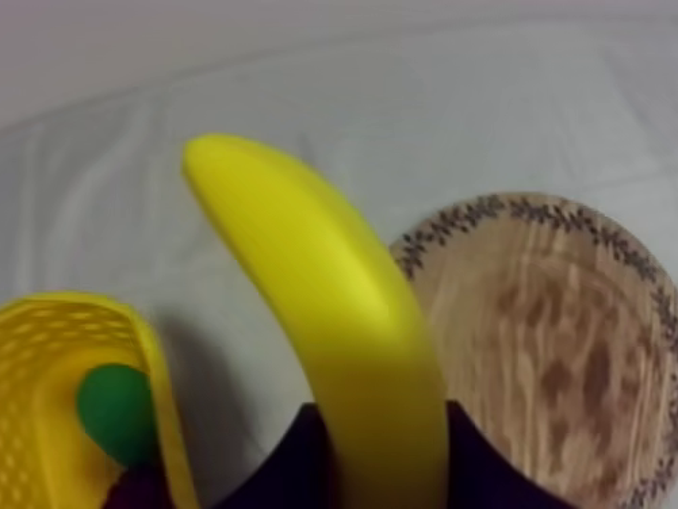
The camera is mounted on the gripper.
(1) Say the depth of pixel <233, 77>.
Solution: From where the picture was taken, pixel <233, 77> is about 54.5 cm away.
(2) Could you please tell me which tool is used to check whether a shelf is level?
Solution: A spirit level
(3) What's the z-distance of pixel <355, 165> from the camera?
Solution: The z-distance from the camera to pixel <355, 165> is 50.7 cm.
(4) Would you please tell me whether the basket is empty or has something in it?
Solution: The basket has something in it.
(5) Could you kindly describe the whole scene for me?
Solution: A smooth yellow banana is at the dark gripper in the middle of the view, over a pale grey covering. On the left is a yellow basket with a rounded green object inside. On the right is a round plate with a wood-like pattern and a leafy border.
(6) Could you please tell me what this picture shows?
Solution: A yellow banana, probably a toy, is at the gripper above a pale surface, with a yellow basket on one side and a round wood-patterned plate on the other.
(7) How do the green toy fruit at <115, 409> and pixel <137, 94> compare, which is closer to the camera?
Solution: Checking the green toy fruit at <115, 409> against pixel <137, 94>, the one with less depth is the green toy fruit at <115, 409>.
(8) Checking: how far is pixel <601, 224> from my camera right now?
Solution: The camera sees pixel <601, 224> at a depth of 47.9 cm.
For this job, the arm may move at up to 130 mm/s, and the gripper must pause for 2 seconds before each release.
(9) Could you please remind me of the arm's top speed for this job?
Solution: 130 mm/s
